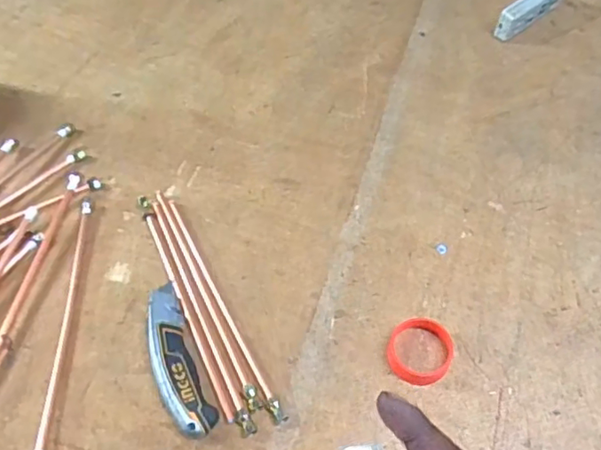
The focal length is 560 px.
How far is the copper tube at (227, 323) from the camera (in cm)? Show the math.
Edges: (163, 201), (280, 424)
Actual span parallel to the image plane: about 27.3 cm
Span in the image = sqrt((280 - 163)^2 + (424 - 201)^2) = 252 px
Depth = focal length * actual span / span in the image = 560 * 27.3 / 252 = 60.7 cm
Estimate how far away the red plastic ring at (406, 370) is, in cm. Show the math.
Edges: (385, 351), (454, 351)
Actual span parallel to the image plane: about 7.3 cm
Span in the image = 454 - 385 = 69 px
Depth = focal length * actual span / span in the image = 560 * 7.3 / 69 = 59.2 cm
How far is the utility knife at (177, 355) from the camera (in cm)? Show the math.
Edges: (151, 292), (203, 437)
Actual span parallel to the image plane: about 15.4 cm
Span in the image = sqrt((203 - 151)^2 + (437 - 292)^2) = 154 px
Depth = focal length * actual span / span in the image = 560 * 15.4 / 154 = 56.0 cm
